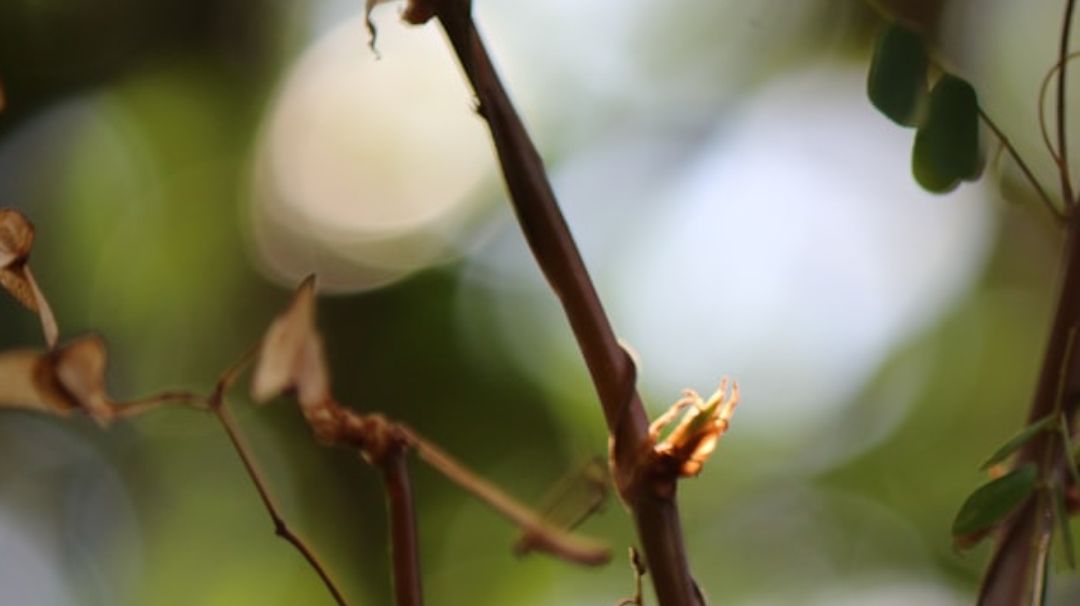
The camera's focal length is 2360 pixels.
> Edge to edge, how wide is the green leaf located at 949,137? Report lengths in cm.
0.8 cm
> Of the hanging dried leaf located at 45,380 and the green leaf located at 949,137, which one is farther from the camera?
The green leaf
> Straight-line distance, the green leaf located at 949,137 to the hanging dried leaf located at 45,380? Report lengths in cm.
11.8 cm
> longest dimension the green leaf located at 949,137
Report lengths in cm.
1.5 cm
